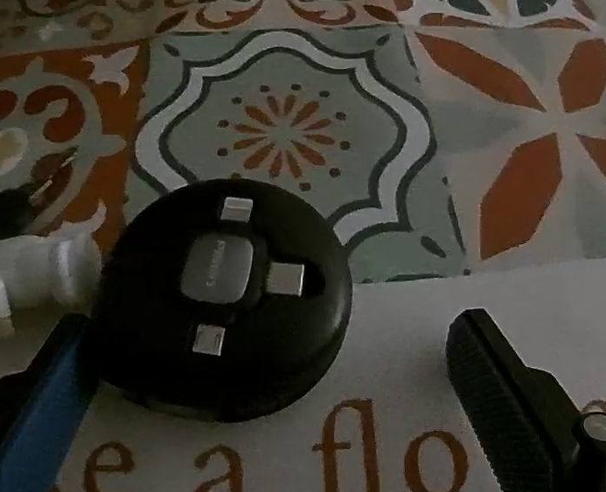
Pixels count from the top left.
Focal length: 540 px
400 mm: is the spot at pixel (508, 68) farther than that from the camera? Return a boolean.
False
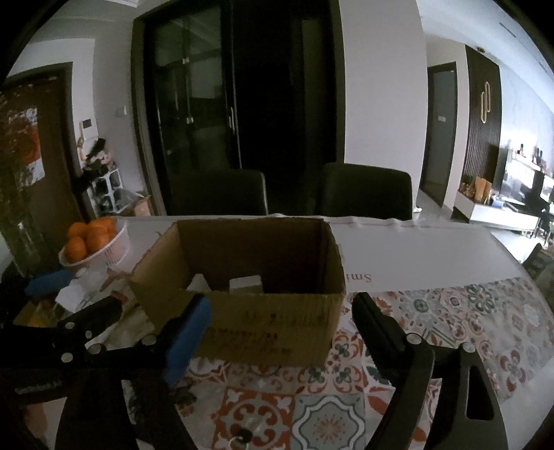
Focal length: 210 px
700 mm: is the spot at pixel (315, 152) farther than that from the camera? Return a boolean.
True
